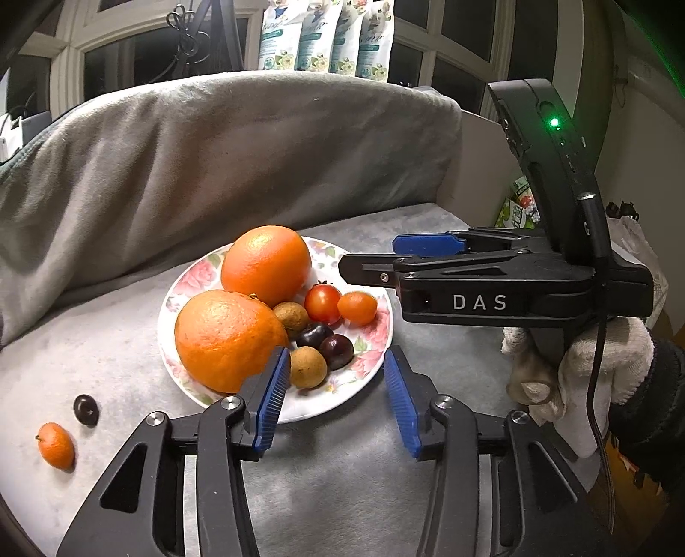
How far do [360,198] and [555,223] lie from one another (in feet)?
0.946

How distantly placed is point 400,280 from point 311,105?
0.232m

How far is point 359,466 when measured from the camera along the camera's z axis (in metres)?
0.131

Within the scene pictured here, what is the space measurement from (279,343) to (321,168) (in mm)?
225

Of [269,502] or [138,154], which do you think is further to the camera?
[138,154]

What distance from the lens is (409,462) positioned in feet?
0.436

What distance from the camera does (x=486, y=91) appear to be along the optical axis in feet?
4.034

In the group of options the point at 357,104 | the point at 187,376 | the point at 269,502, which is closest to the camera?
the point at 269,502

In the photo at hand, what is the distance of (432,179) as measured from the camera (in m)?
0.392

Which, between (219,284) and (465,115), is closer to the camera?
(219,284)

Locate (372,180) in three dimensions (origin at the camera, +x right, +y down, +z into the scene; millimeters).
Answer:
(47, -141, 335)

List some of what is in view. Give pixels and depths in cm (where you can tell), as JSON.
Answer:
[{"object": "small kumquat", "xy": [56, 446]}, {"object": "dark cherry", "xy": [85, 411]}, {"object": "floral plate", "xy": [372, 342], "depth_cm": 17.7}]

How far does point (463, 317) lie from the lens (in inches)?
3.62

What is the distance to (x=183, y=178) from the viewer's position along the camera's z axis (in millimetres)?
201

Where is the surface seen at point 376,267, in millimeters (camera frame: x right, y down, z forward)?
(20, -9, 138)

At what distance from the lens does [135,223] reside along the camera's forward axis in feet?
0.641

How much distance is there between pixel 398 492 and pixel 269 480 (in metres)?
0.077

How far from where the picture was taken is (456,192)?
1.564 ft
